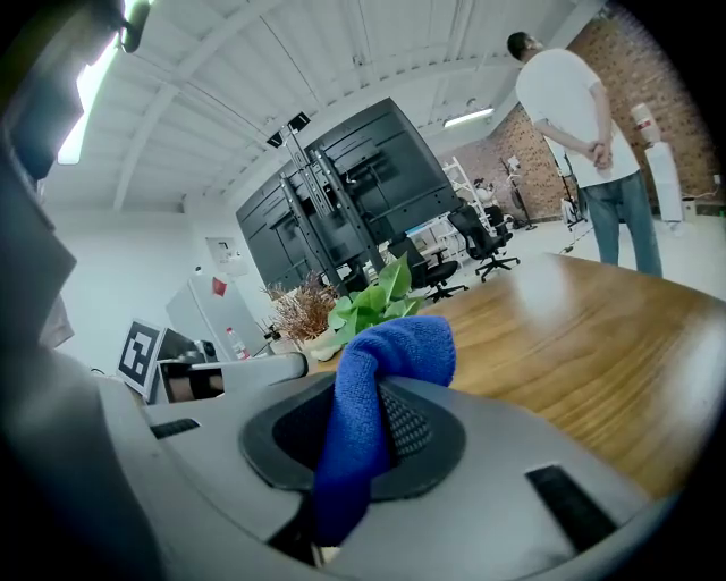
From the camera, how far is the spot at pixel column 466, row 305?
39.6 cm.
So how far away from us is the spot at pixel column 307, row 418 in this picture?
6.8 cm.
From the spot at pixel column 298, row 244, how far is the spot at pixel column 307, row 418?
89.6 cm.
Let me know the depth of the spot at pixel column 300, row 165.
67.3 cm.
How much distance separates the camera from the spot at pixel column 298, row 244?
85.7 cm.
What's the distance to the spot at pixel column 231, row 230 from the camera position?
197.1 cm.
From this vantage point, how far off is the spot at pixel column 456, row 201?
63.1 cm.
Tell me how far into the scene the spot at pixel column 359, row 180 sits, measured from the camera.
71.4 cm.
